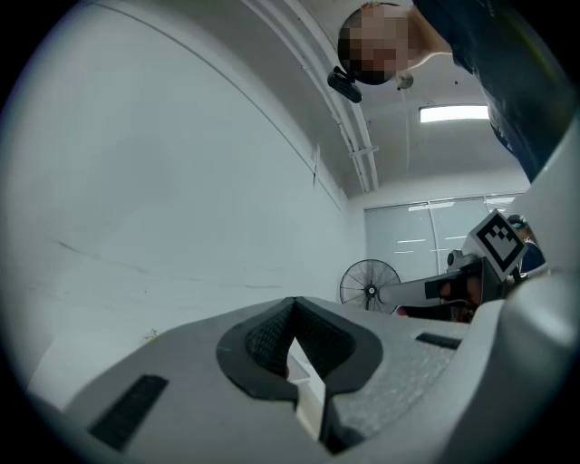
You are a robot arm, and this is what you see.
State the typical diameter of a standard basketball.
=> About 24 centimetres.
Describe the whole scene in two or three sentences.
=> A wide-angle view looks past a grey gripper with black textured pads toward a plain white room. A person with a blurred face leans in from the top right, and a fan stands in the background. Another device with a black-and-white square marker is visible on the right.
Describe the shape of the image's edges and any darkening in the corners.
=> Curved fisheye view with dark corners.
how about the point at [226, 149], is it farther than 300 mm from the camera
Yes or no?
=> Yes.
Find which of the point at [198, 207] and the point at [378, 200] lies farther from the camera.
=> The point at [378, 200].
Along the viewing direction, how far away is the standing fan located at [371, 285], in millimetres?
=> ~1547 mm.
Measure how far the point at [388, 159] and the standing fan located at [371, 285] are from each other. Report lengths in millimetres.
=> ~2510 mm.
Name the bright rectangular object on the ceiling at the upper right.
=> It is a ceiling light.
